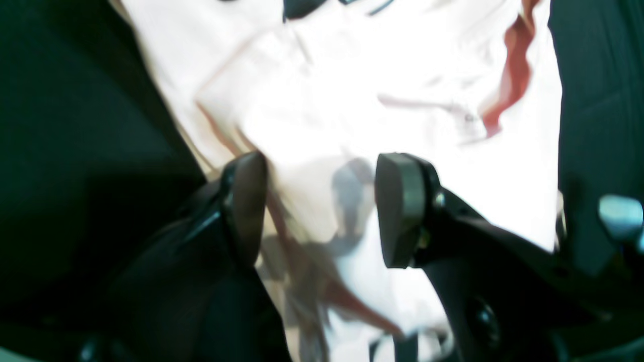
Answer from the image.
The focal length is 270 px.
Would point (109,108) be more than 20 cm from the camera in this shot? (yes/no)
no
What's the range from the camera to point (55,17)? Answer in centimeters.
Close to 10.4 cm.
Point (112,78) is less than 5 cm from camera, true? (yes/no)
no
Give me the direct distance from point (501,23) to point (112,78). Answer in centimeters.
Somewhere around 20.1 cm.
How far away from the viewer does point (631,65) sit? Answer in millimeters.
The camera is 284 mm from point (631,65).
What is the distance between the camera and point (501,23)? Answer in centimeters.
Close to 15.5 cm.
